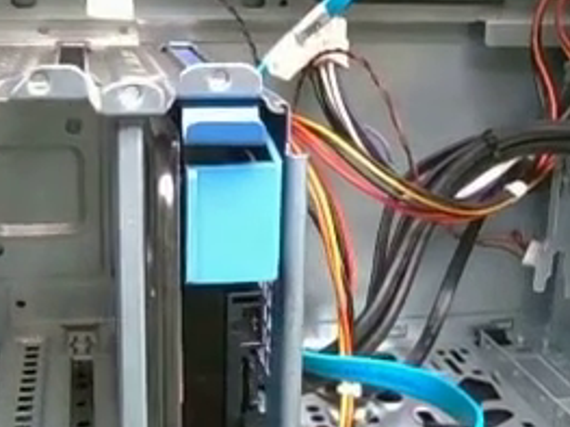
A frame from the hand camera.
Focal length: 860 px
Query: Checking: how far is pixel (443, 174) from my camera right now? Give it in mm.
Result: 303
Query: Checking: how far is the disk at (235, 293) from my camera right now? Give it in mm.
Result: 194
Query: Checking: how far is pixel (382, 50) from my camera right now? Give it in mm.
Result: 341
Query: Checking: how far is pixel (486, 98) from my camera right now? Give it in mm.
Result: 357
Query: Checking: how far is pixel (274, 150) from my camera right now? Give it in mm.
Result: 190
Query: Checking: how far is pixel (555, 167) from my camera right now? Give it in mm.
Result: 310
